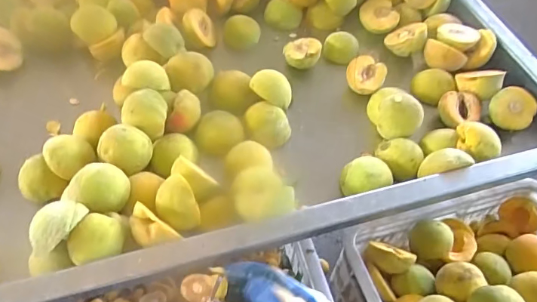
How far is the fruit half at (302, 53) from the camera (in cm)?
61.2
